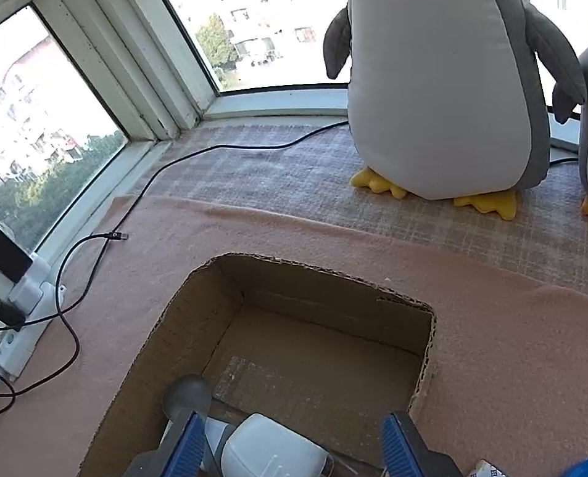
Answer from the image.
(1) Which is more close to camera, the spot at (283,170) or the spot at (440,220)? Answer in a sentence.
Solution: Comparing how far the spot at (283,170) and the spot at (440,220) are from the camera, the nearer is the spot at (440,220).
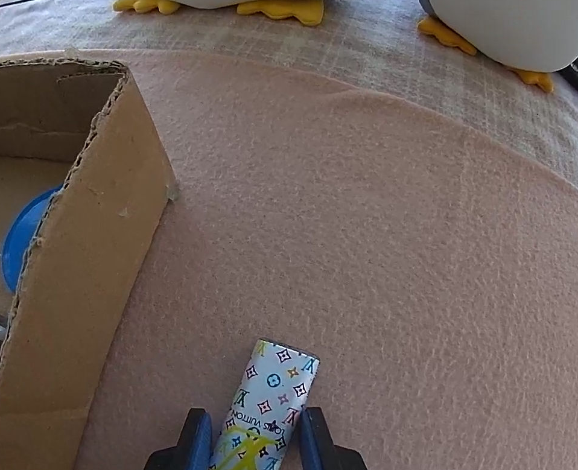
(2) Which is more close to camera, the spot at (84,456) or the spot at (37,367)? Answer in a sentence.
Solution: Comparing how far the spot at (84,456) and the spot at (37,367) are from the camera, the nearer is the spot at (37,367).
